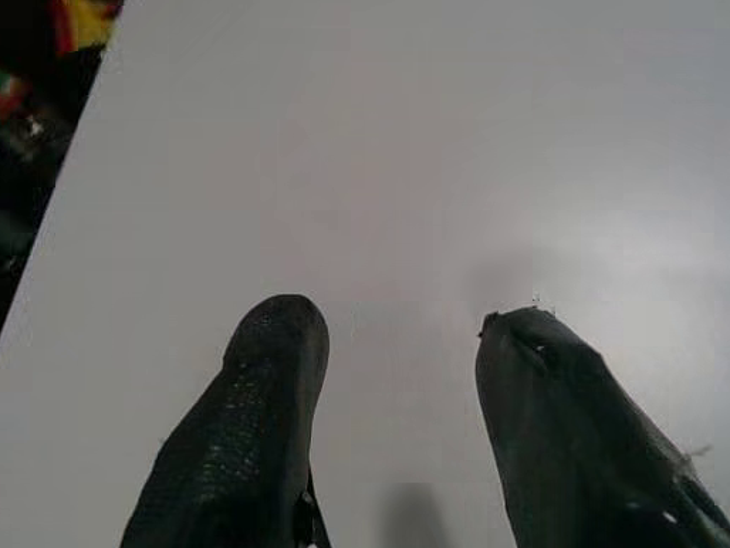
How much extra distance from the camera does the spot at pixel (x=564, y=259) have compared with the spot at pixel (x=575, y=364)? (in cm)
around 9.9 centimeters
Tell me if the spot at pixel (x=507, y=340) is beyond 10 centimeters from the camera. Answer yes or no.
no
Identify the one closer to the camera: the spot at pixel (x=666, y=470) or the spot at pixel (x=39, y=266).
the spot at pixel (x=666, y=470)
